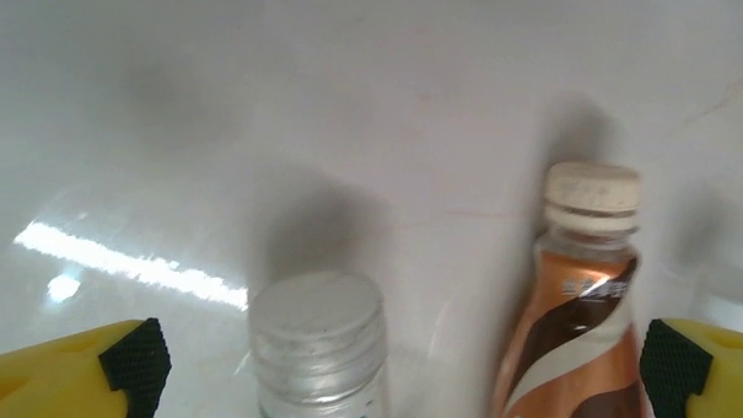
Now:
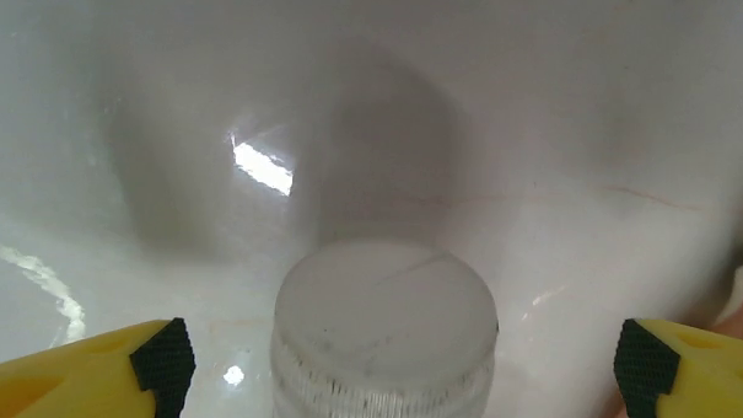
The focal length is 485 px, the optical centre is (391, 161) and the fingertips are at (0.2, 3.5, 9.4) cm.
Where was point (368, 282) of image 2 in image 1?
[303, 292]
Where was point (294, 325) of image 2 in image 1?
[262, 322]
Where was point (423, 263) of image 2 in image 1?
[334, 279]
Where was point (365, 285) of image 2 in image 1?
[302, 294]
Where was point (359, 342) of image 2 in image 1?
[302, 321]
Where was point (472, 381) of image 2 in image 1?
[369, 331]
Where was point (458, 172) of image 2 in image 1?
[349, 221]
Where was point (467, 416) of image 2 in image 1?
[371, 354]
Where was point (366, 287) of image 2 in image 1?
[302, 295]
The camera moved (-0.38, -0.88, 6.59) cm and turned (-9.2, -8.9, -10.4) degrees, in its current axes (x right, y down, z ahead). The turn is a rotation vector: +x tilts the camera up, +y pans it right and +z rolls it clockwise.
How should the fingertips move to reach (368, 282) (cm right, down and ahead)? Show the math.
In image 1: (303, 292)
Lens distortion: small
Corrected for the turn = (303, 292) rotated by (9.2, 8.9, 10.4) degrees = (366, 200)
Parallax in y = 200 - 282 = -82 px
Pixels from centre = 200 - 161 = 39 px
Depth = (focal length * move down - pixels from centre * move ahead) / parallax = (485 * (-0.88) - 39 * 6.59) / (-82) = (-426.8 - 257.01) / (-82) = -683.81 / (-82) = 8.3 cm
Right of the camera = (x - centre x) * depth / focal length = (368 - 391) * 8.3 / 485 = -0.4 cm
Down from the camera = (y - centre y) * depth / focal length = (282 - 161) * 8.3 / 485 = 2.1 cm
Offset = (right, down, depth) - fingertips = (-0.4, 2.1, 8.3) - (0.2, 3.5, 9.4) = (-0.6, -1.4, -1.1) cm
Between the fingers? maybe
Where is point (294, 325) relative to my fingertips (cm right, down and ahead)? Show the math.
In image 1: (262, 322)
Lens distortion: small
Corrected for the turn = (262, 322) rotated by (9.2, 8.9, 10.4) degrees = (325, 219)
Parallax in y = 219 - 325 = -106 px
Pixels from centre = 219 - 161 = 58 px
Depth = (focal length * move down - pixels from centre * move ahead) / parallax = (485 * (-0.88) - 58 * 6.59) / (-106) = (-426.8 - 382.22) / (-106) = -809.02 / (-106) = 7.6 cm
Right of the camera = (x - centre x) * depth / focal length = (294 - 391) * 7.6 / 485 = -1.5 cm
Down from the camera = (y - centre y) * depth / focal length = (325 - 161) * 7.6 / 485 = 2.6 cm
Offset = (right, down, depth) - fingertips = (-1.5, 2.6, 7.6) - (0.2, 3.5, 9.4) = (-1.7, -0.9, -1.8) cm
Between the fingers? maybe
